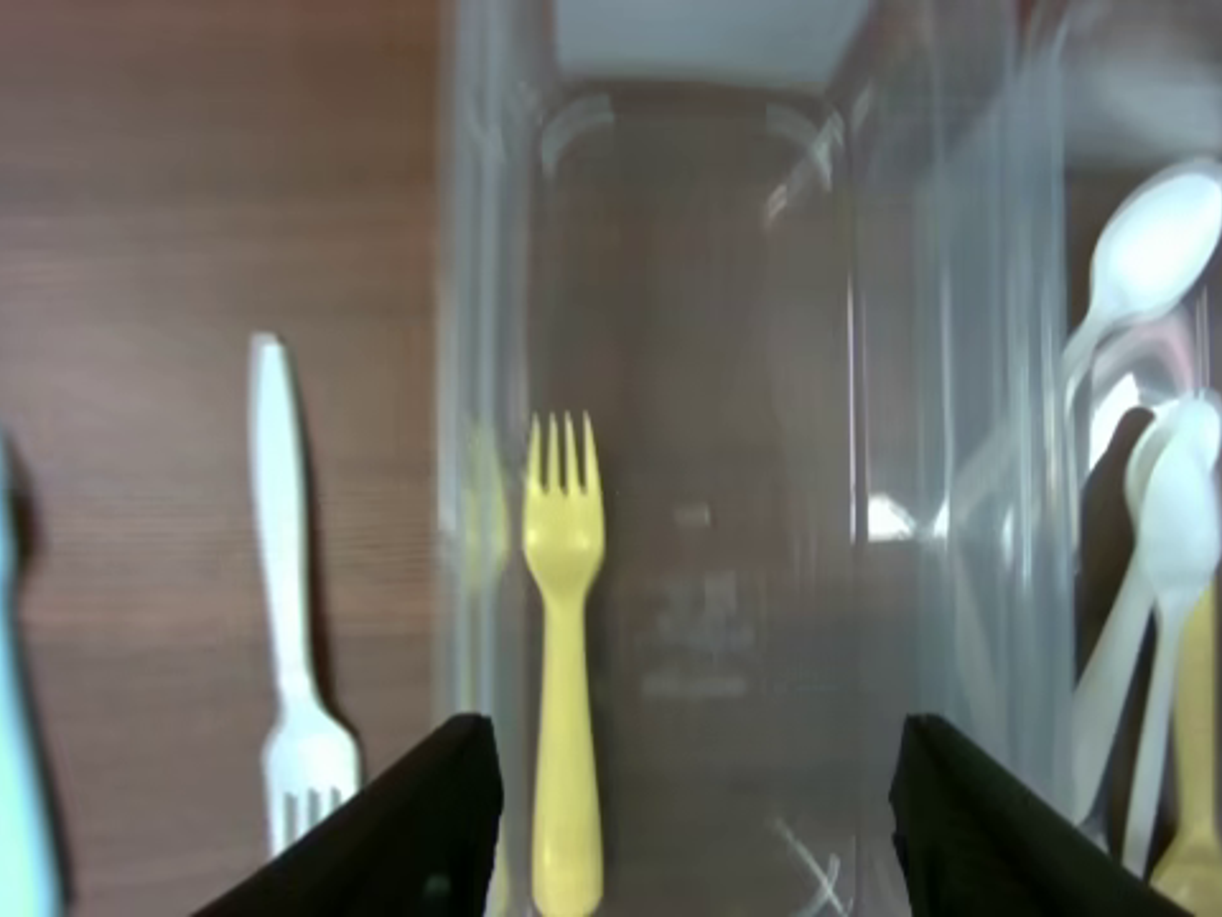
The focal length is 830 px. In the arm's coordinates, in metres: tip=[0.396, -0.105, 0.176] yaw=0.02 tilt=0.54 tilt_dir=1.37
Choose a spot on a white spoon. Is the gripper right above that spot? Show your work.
White spoon: at (1172, 492)
Where the gripper would land: (631, 599)
Offset right in the picture ≈ 0.187 m
Offset up in the picture ≈ 0.037 m
Picture right, in the arm's axes = (cos(yaw), sin(yaw)) = (cos(0.02), sin(0.02)) = (1.000, 0.020)
Picture up, in the arm's axes = (-sin(yaw), cos(yaw)) = (-0.020, 1.000)
Move = offset right × picture right + offset up × picture up = 0.187 × (1.000, 0.020) + 0.037 × (-0.020, 1.000) = (0.186, 0.041) m
New position = tip + move = (0.396, -0.105) + (0.186, 0.041) = (0.582, -0.064) m
Length of the move = √(0.186² + 0.041²) = 0.190 m
Lined up (within 0.02 m)? 0.190 ≥ 0.02, so no
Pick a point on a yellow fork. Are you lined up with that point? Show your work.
Yellow fork: at (561, 500)
Where the gripper would land: (631, 599)
Offset right in the picture ≈ -0.023 m
Offset up in the picture ≈ 0.032 m
Picture right, in the arm's axes = (cos(yaw), sin(yaw)) = (cos(0.02), sin(0.02)) = (1.000, 0.020)
Picture up, in the arm's axes = (-sin(yaw), cos(yaw)) = (-0.020, 1.000)
Move = offset right × picture right + offset up × picture up = -0.023 × (1.000, 0.020) + 0.032 × (-0.020, 1.000) = (-0.024, 0.032) m
New position = tip + move = (0.396, -0.105) + (-0.024, 0.032) = (0.372, -0.073) m
Length of the move = √((-0.024)² + 0.032²) = 0.040 m
Lined up (within 0.02 m)? 0.040 ≥ 0.02, so no
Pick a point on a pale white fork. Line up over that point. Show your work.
Pale white fork: at (311, 755)
Where the gripper would land: (631, 599)
Offset right in the picture ≈ -0.100 m
Offset up in the picture ≈ -0.048 m
Picture right, in the arm's axes = (cos(yaw), sin(yaw)) = (cos(0.02), sin(0.02)) = (1.000, 0.020)
Picture up, in the arm's axes = (-sin(yaw), cos(yaw)) = (-0.020, 1.000)
Move = offset right × picture right + offset up × picture up = -0.100 × (1.000, 0.020) + (-0.048) × (-0.020, 1.000) = (-0.099, -0.050) m
New position = tip + move = (0.396, -0.105) + (-0.099, -0.050) = (0.297, -0.155) m
Length of the move = √((-0.099)² + (-0.050)²) = 0.111 m
Lined up already (within 0.02 m)? 0.111 ≥ 0.02, so no
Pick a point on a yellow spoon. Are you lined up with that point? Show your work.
Yellow spoon: at (1195, 877)
Where the gripper would land: (631, 599)
Offset right in the picture ≈ 0.198 m
Offset up in the picture ≈ -0.098 m
Picture right, in the arm's axes = (cos(yaw), sin(yaw)) = (cos(0.02), sin(0.02)) = (1.000, 0.020)
Picture up, in the arm's axes = (-sin(yaw), cos(yaw)) = (-0.020, 1.000)
Move = offset right × picture right + offset up × picture up = 0.198 × (1.000, 0.020) + (-0.098) × (-0.020, 1.000) = (0.200, -0.094) m
New position = tip + move = (0.396, -0.105) + (0.200, -0.094) = (0.596, -0.199) m
Length of the move = √(0.200² + (-0.094)²) = 0.221 m
Lined up (within 0.02 m)? 0.221 ≥ 0.02, so no
